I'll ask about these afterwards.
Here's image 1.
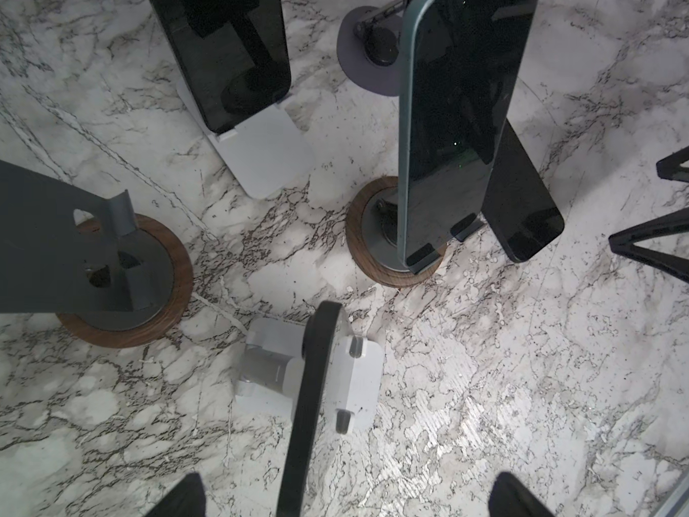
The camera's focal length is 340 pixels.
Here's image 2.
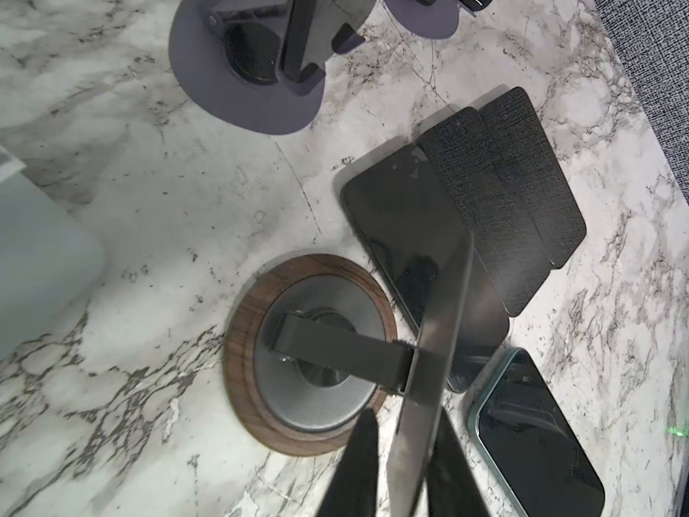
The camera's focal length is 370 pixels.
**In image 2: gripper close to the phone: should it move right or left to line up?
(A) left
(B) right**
(B) right

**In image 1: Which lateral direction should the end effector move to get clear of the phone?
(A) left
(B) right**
(B) right

